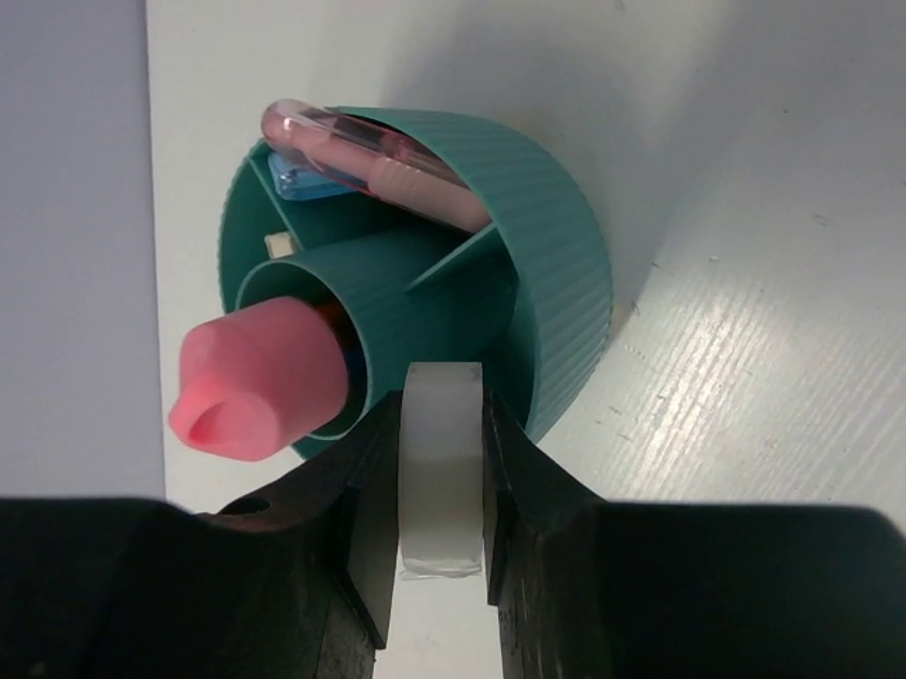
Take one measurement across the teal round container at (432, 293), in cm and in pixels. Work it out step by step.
True size: about 15.9 cm
Edges: (222, 291), (608, 260)
Size in pixels = sqrt((608 - 222)^2 + (291 - 260)^2) = 387 px
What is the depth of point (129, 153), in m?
0.39
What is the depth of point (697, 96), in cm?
20.1
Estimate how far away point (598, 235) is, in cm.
20.6
